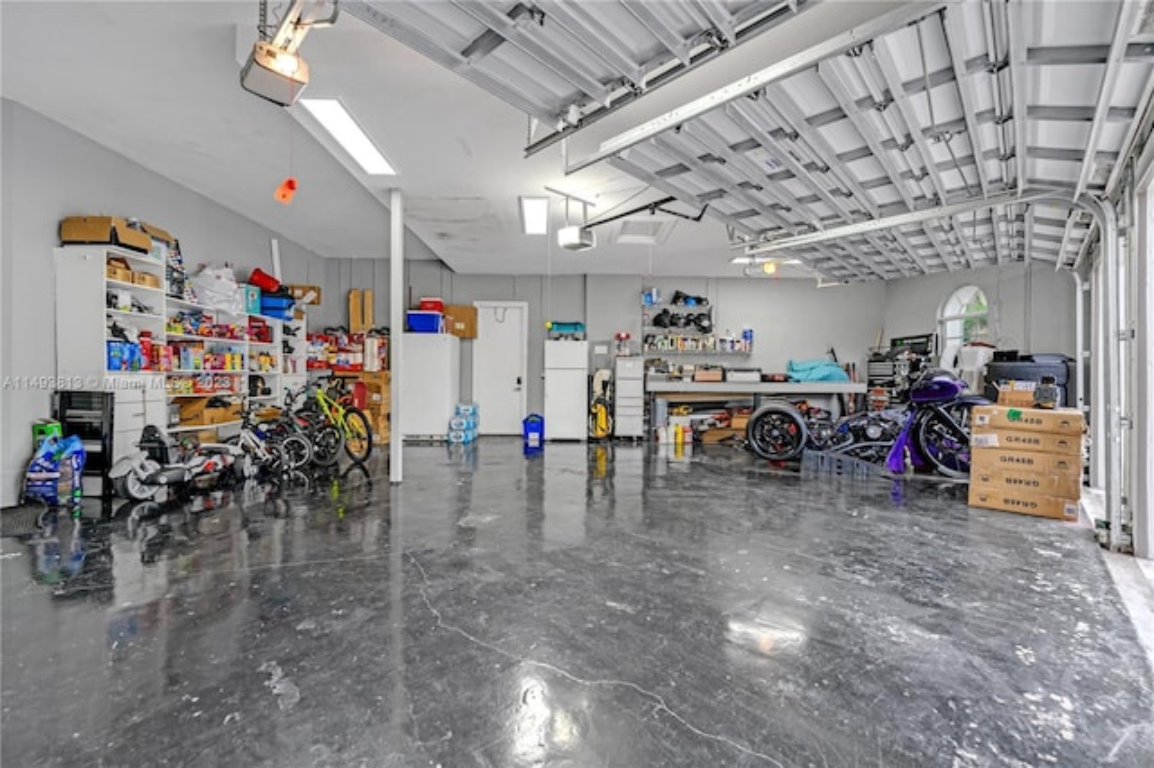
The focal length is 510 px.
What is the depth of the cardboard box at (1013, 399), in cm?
474.0
